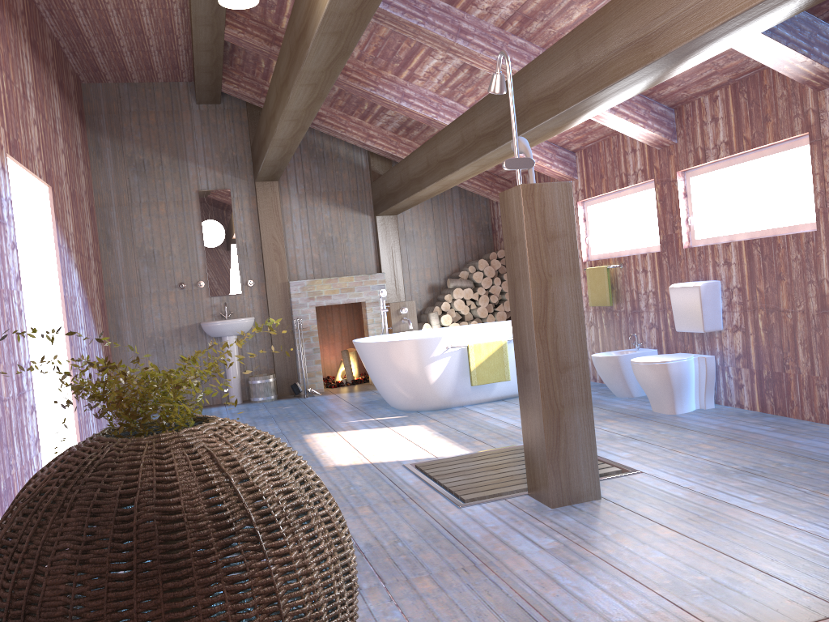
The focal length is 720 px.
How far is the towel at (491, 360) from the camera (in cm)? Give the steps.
Endpoints: (486, 342), (490, 383)
True size ≈ 35.2 cm
Size in the image = √((490 − 486)² + (383 − 342)²) = 41 px
Depth = focal length × true size ÷ size in the image = 720 × 35.2 ÷ 41 = 618.1 cm
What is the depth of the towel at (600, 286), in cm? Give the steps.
Endpoints: (598, 266), (601, 306)
True size ≈ 36.7 cm
Size in the image = √((601 − 598)² + (306 − 266)²) = 40 px
Depth = focal length × true size ÷ size in the image = 720 × 36.7 ÷ 40 = 660.6 cm
